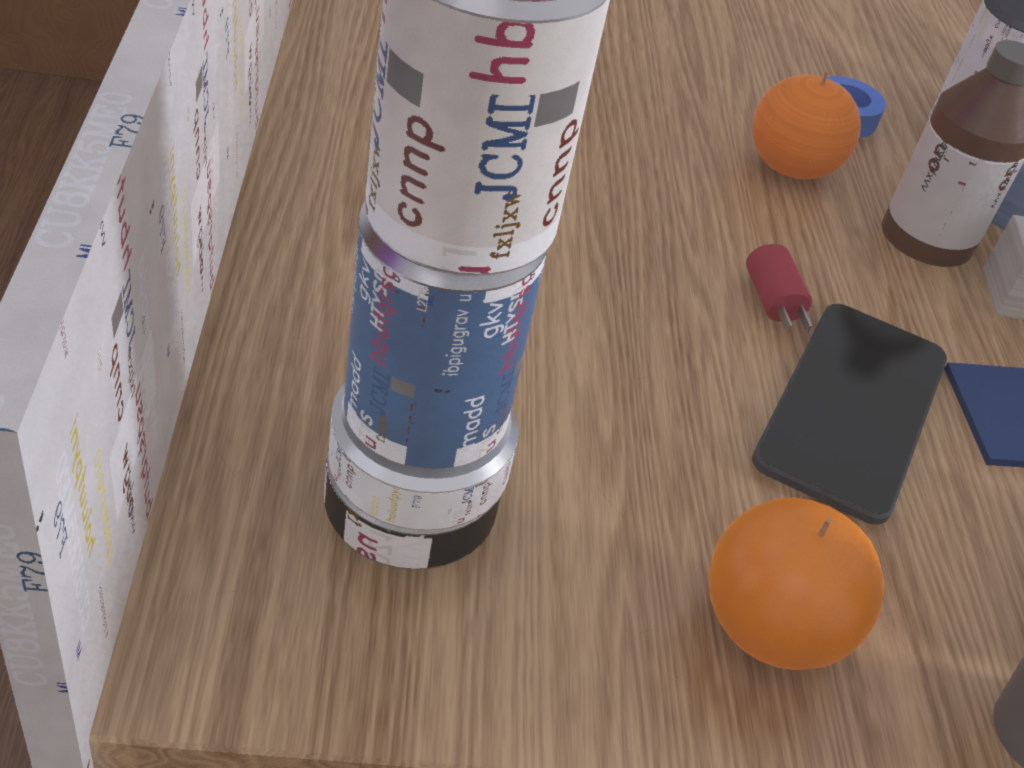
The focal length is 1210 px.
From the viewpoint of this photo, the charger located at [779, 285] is 28.6 inches away.
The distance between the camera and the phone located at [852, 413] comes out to 26.8 inches.
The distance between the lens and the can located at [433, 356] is 18.4 inches.
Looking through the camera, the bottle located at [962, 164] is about 29.7 inches away.
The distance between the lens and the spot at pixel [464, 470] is 20.6 inches.
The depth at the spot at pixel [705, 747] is 20.7 inches.
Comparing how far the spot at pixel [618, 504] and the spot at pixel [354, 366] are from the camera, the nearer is the spot at pixel [354, 366].
